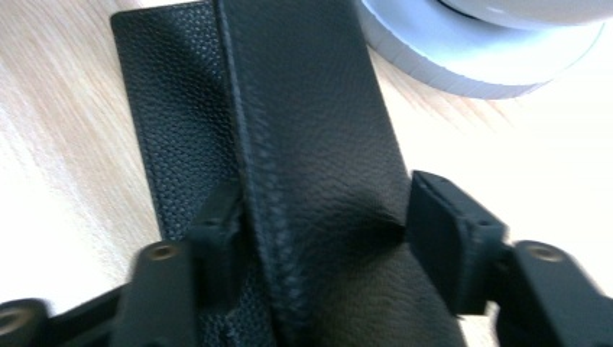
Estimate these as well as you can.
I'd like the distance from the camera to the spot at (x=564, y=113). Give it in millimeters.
about 169 mm
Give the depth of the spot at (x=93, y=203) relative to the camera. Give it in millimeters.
about 117 mm
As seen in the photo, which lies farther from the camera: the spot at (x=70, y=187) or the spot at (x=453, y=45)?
the spot at (x=453, y=45)
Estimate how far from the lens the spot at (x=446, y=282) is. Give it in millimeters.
about 74 mm
